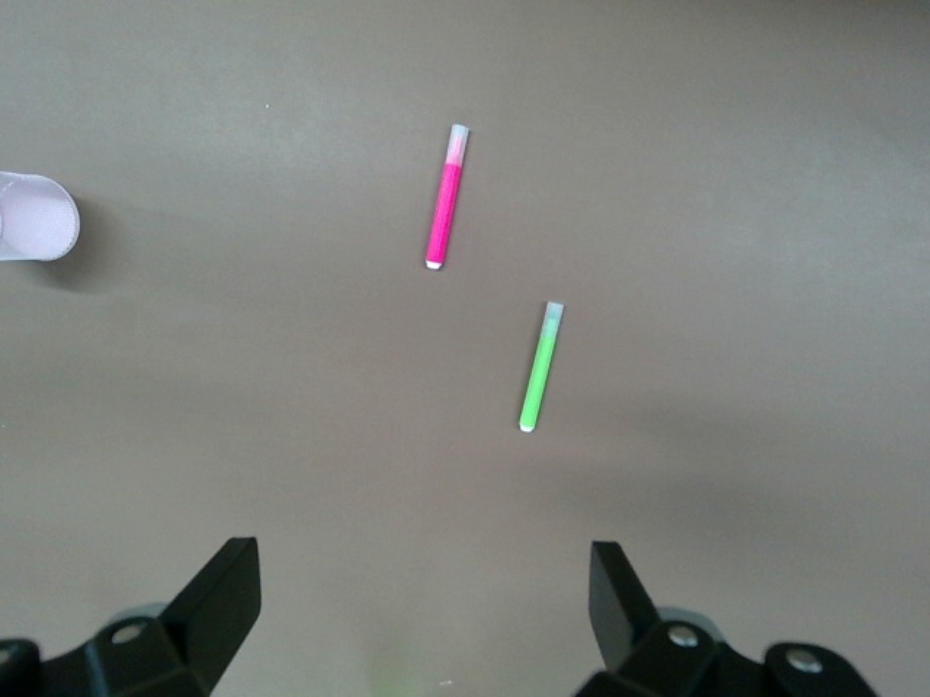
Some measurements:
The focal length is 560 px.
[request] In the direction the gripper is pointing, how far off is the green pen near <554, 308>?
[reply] About 39.1 cm.
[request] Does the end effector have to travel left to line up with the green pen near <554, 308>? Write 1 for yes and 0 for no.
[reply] 0
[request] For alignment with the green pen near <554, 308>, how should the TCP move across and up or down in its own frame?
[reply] 9.7 cm to the right, then 5.6 cm up.
